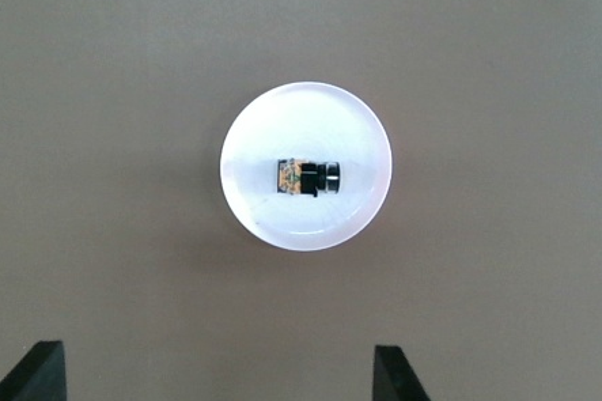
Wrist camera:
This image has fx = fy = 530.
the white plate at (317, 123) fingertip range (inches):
17
